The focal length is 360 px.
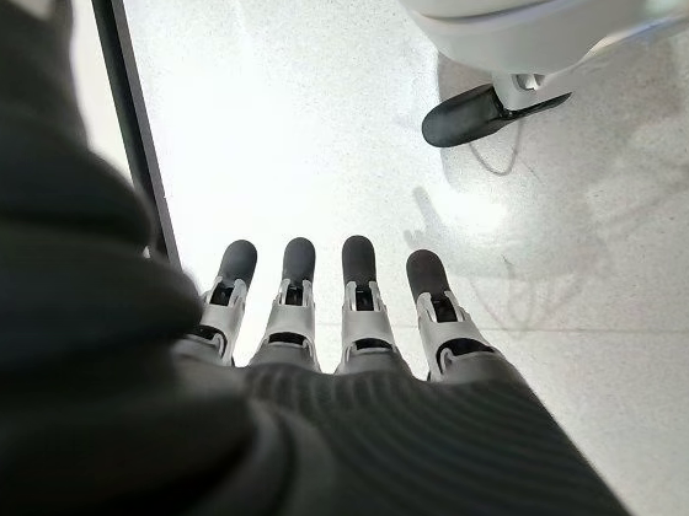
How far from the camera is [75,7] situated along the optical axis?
1.800ft

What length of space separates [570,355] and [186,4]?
34.22 inches

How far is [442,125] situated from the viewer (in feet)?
1.717

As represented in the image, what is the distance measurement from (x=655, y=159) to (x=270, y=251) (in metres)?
0.585

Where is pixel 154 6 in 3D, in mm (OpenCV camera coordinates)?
(-353, -470, 639)

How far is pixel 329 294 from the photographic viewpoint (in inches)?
27.31

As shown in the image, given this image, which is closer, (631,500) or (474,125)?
(474,125)

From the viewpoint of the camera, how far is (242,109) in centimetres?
64.8

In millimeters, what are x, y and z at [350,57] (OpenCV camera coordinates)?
(7, -320, 585)

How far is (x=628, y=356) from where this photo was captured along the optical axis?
1.900ft

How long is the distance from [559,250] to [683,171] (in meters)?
0.166

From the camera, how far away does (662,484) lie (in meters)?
0.612

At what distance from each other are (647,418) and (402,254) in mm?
428

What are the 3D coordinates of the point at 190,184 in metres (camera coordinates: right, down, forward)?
(-0.311, -0.148, 0.704)

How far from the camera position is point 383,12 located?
560mm

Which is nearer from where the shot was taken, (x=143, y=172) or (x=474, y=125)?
(x=474, y=125)

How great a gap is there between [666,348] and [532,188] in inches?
11.44

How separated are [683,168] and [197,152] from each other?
739mm

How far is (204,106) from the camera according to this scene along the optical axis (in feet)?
2.169

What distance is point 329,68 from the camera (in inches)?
23.52
